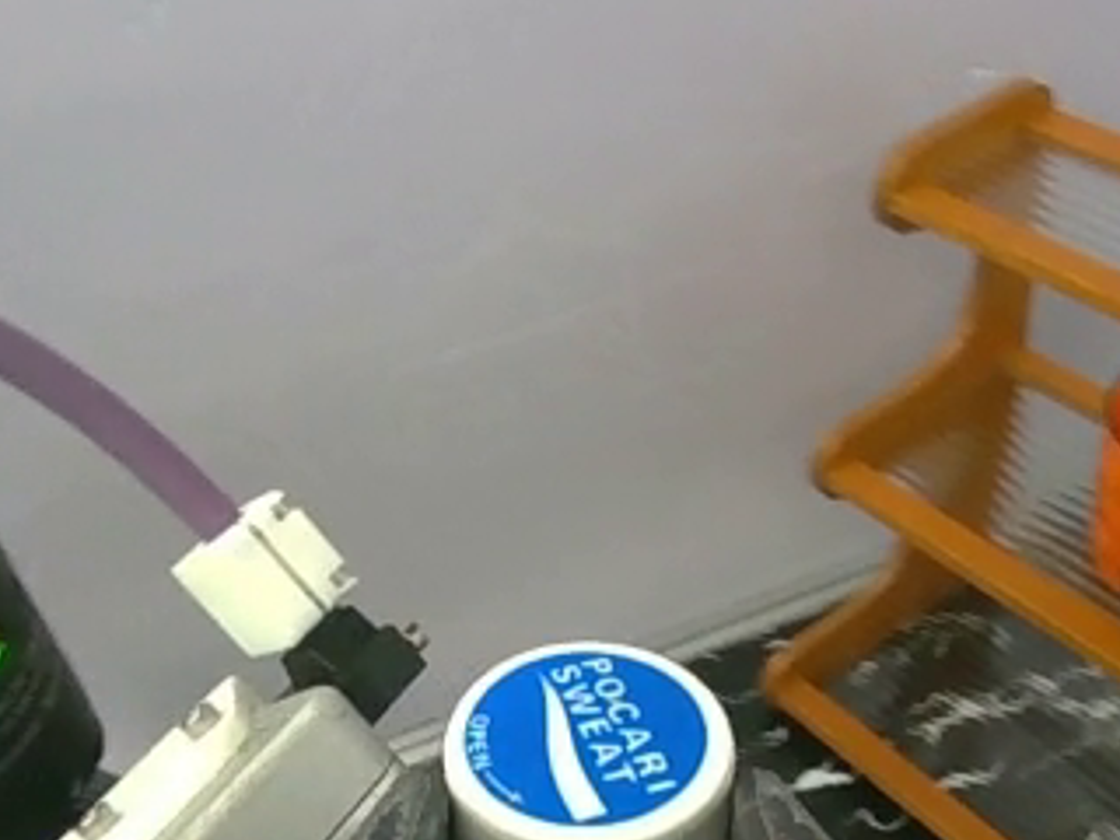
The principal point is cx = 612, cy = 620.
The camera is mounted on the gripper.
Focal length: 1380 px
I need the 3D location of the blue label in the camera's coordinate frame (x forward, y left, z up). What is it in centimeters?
(13.5, 0.3, -1.1)
